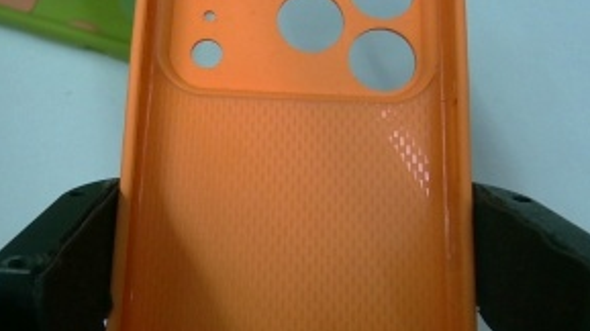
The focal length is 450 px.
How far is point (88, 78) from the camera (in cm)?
18.9
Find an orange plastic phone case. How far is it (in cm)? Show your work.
Location: (297, 303)
Opposite edges: (123, 171), (468, 171)
Size in pixels = 468 - 123 = 345 px
True size ~ 6.7 cm
Depth = focal length * true size / size in pixels = 450 * 6.7 / 345 = 8.7 cm
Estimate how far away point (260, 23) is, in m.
0.097
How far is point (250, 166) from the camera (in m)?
0.092
